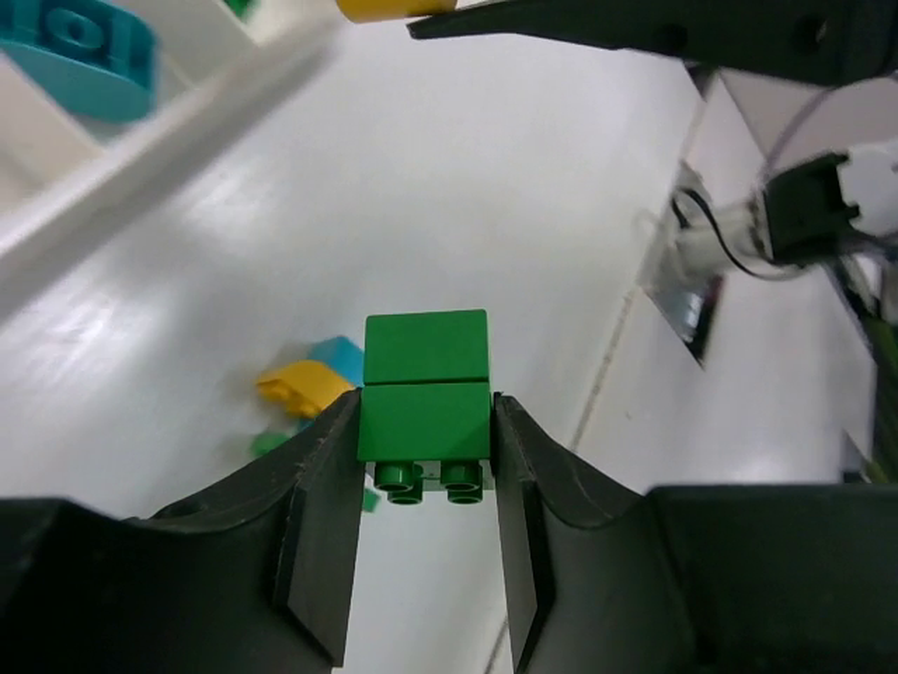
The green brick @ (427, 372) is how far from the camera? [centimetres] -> 13.4 centimetres
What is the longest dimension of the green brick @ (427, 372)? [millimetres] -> 31 millimetres
